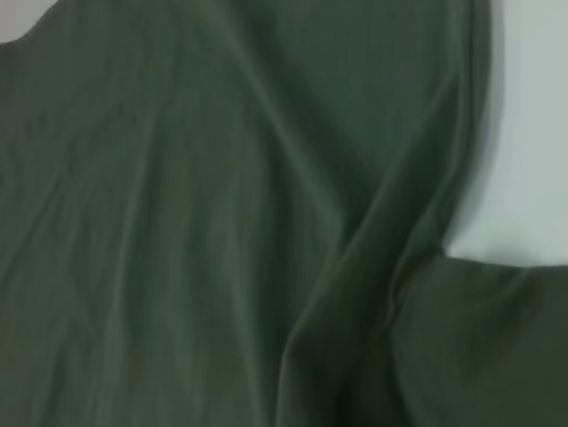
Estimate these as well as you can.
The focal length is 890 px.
Query: Tell me how far into the scene the point at (512, 50) sits, measured from the camera. Round it. Answer in a sentence.
Result: Measured from the camera, the point at (512, 50) is 13in away.
Query: how far apart the point at (355, 106) and the point at (512, 50)
Round it. Answer in a sentence.
Result: The point at (355, 106) and the point at (512, 50) are 3in apart.
Query: Roughly how far is the point at (378, 61) from the point at (400, 174) in the actual scene? Round it. Answer in a sentence.
Result: The vector from the point at (378, 61) to the point at (400, 174) has a length of 3in.
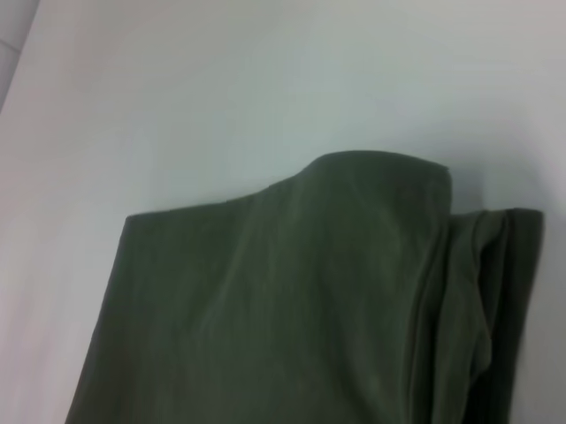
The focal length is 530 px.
Query: Tell me how far into the scene the point at (483, 283) sits, measured from the camera. Round it. Answer in a sentence.
Result: Measured from the camera, the point at (483, 283) is 8in away.
Query: how far apart the point at (458, 169) and the point at (375, 299)
Round it. Answer in a sentence.
Result: The point at (458, 169) and the point at (375, 299) are 3in apart.
Query: Roughly how far is the point at (256, 84) from the point at (436, 186) in the actual scene? Round it. Answer in a sentence.
Result: The vector from the point at (256, 84) to the point at (436, 186) has a length of 8in.
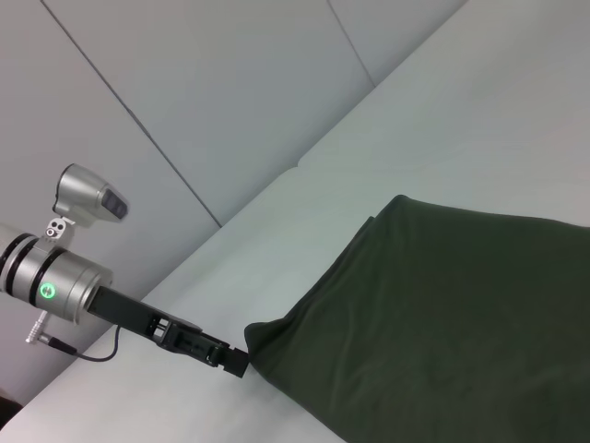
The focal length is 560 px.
Query: Tell me how far into the scene the point at (383, 247) sits, measured from the camera. Round it. Answer in a sentence.
Result: Measured from the camera, the point at (383, 247) is 22in away.
Query: how far apart the point at (441, 274) and the point at (525, 156)
Round it. Answer in a sentence.
Result: The point at (441, 274) and the point at (525, 156) are 7in apart.
Query: Roughly how far is the point at (132, 335) from the point at (383, 247) in the actual scene? Round it. Answer in a sentence.
Result: The vector from the point at (132, 335) to the point at (383, 247) has a length of 16in.
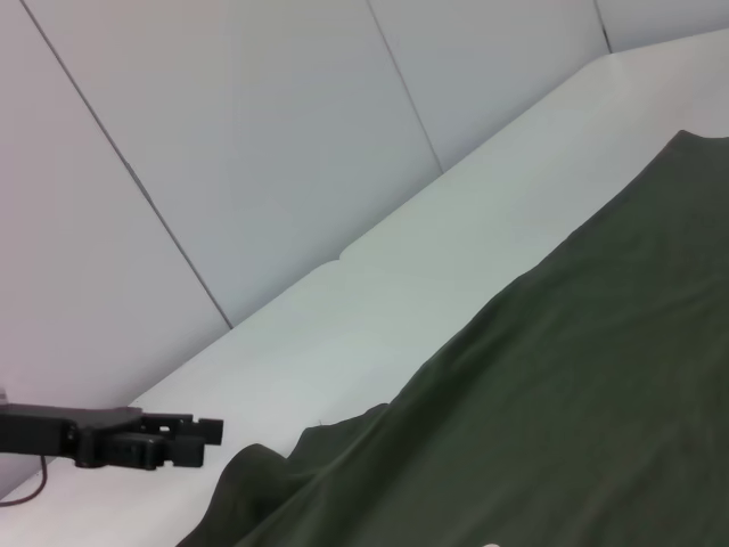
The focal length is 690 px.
Query: Tell me how far into the scene the point at (360, 66) sits, measured from the camera. Round it. Answer in a sentence.
Result: Measured from the camera, the point at (360, 66) is 36in away.
Query: how far apart the point at (498, 383) and the point at (107, 408)
Round it. Answer in a sentence.
Result: The point at (498, 383) and the point at (107, 408) are 20in apart.
Query: Roughly how far is the point at (214, 218) from the point at (342, 41) in the actual scene? Round it. Answer in a sentence.
Result: The vector from the point at (214, 218) to the point at (342, 41) has a length of 11in.
